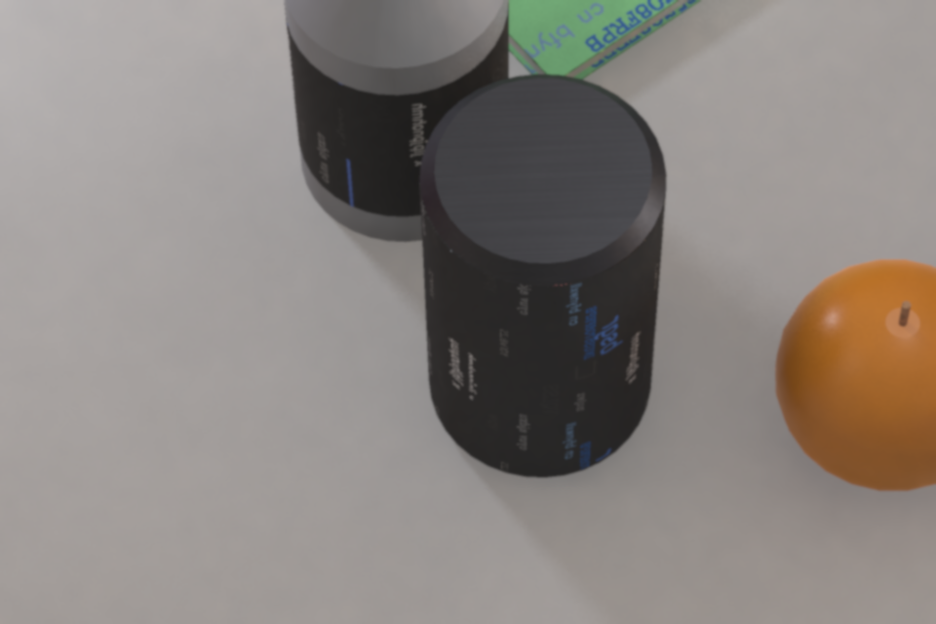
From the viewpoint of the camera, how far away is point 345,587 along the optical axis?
3.165ft

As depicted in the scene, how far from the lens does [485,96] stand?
0.90m

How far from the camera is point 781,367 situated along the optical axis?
955 millimetres

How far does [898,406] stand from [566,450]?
0.10 metres

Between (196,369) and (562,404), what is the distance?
0.12 metres

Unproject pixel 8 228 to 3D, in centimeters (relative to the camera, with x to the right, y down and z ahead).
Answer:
(-14.1, -2.6, 102.5)

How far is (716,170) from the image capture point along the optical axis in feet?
3.39

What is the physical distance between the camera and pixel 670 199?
1.03 m

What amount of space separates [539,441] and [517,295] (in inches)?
3.28

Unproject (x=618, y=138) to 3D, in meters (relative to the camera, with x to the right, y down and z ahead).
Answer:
(0.040, -0.046, 0.894)

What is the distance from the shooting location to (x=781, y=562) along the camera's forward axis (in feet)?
3.17

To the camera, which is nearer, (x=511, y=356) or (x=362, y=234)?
(x=511, y=356)

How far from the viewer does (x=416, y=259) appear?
1018 mm

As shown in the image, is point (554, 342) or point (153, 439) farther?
point (153, 439)

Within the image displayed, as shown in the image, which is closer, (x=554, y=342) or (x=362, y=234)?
(x=554, y=342)

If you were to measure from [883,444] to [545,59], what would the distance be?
0.598 ft

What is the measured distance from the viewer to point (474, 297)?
0.90 metres
